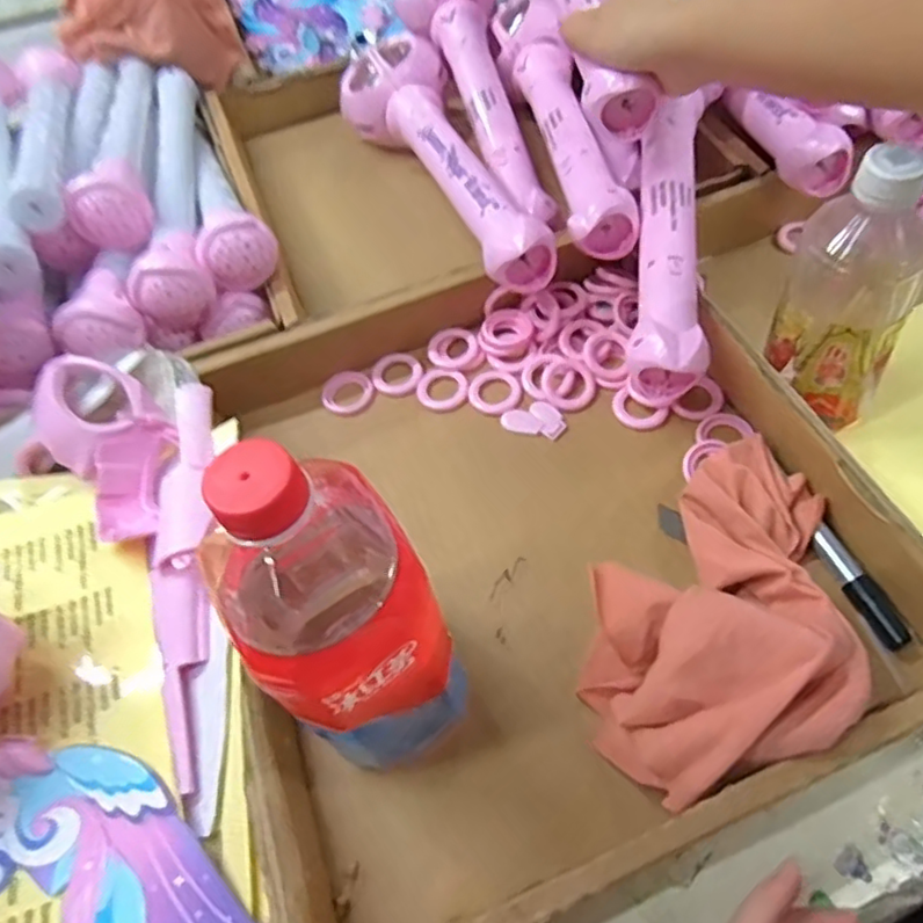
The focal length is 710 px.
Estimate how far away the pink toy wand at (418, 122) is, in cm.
59.5
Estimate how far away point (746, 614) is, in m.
0.340
